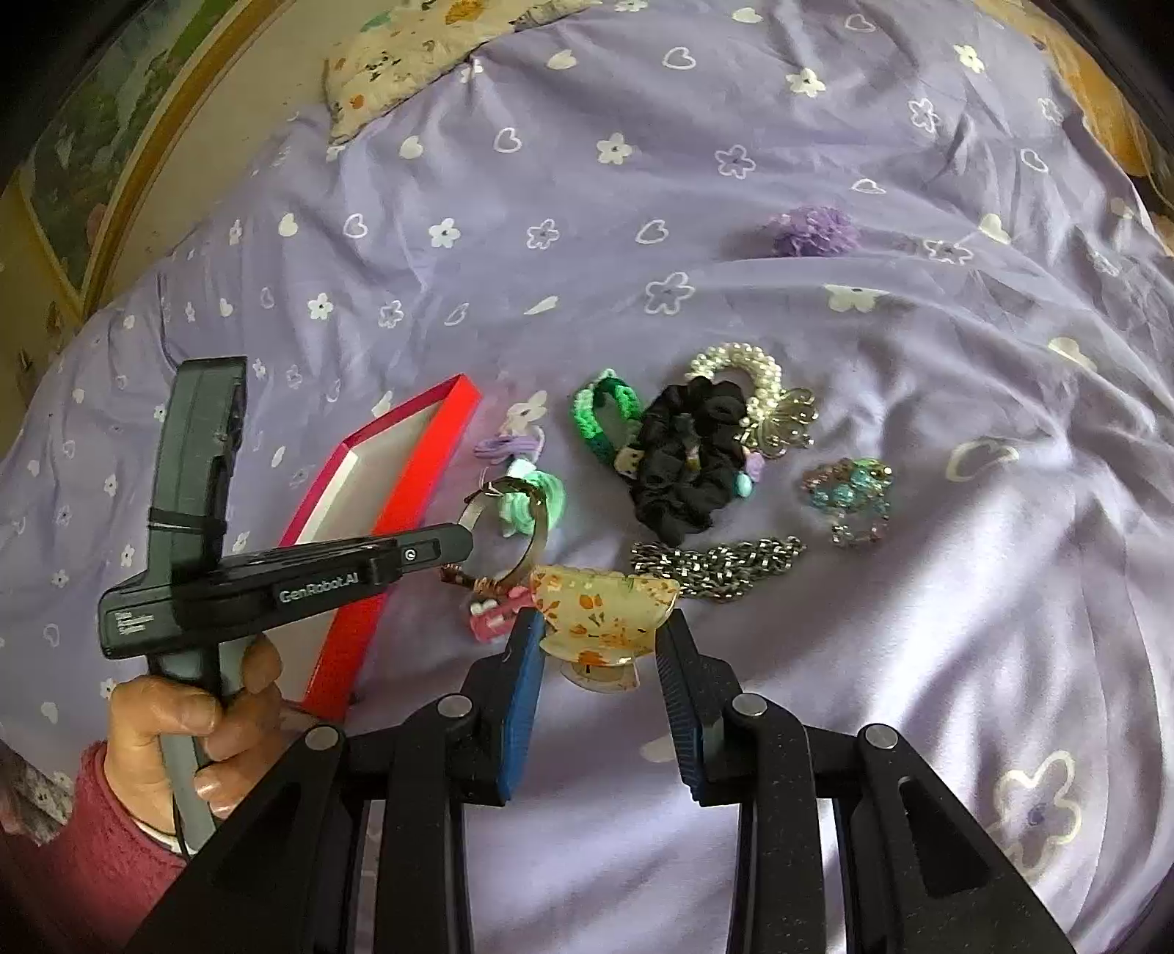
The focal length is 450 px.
Input: If the arm picks up the pink clip near column 486, row 621 and sets it down on the black scrunchie near column 674, row 501, is its sideways motion in the image rightward?
Output: yes
Input: Along the image's horizontal, which way should someone push the pink clip near column 486, row 621 to move it toward the black scrunchie near column 674, row 501, right or left?
Output: right
